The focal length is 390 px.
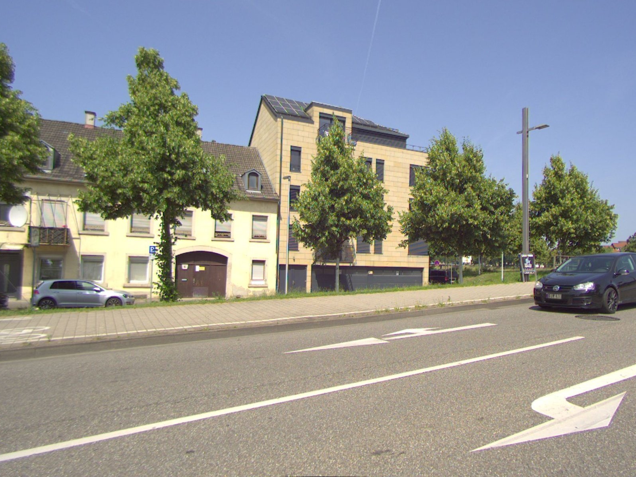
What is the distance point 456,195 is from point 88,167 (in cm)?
1515

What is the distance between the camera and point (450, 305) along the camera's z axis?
34.6ft

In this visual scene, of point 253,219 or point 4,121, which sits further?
point 253,219

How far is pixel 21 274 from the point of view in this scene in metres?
21.2

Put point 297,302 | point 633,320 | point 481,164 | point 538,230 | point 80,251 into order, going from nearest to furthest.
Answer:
point 633,320 < point 297,302 < point 481,164 < point 80,251 < point 538,230

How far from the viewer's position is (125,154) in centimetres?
1326

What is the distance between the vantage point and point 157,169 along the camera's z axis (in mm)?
13481

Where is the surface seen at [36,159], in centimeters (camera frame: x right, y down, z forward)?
(-939, -251, 1333)

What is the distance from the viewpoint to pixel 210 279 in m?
25.4

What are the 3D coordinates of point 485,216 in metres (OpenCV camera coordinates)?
(8.32, -1.07, 19.23)

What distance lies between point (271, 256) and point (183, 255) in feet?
18.5

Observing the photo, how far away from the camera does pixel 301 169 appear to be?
91.5 feet

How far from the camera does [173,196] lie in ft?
42.8

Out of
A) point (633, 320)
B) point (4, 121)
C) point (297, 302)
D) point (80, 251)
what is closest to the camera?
point (633, 320)

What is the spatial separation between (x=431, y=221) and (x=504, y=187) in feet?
13.3

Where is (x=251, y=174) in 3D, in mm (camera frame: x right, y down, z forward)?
(-4713, -4372, 28087)

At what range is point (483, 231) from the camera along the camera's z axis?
64.8 ft

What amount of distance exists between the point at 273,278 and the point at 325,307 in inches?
675

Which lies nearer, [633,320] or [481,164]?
[633,320]

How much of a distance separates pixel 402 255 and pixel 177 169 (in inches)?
863

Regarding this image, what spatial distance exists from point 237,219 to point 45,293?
11.1 metres

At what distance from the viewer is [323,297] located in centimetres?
1128

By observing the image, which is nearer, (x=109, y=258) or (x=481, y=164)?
(x=481, y=164)
